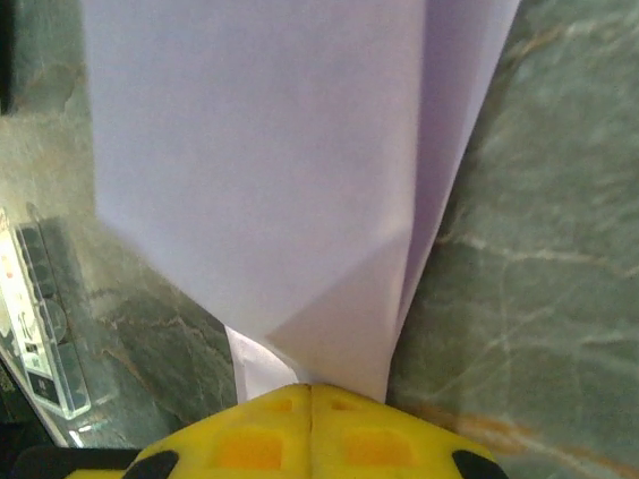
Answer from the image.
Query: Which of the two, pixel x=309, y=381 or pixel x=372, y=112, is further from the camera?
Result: pixel x=309, y=381
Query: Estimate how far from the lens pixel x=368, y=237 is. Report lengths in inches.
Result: 3.0
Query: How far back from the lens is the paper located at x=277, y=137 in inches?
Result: 3.3
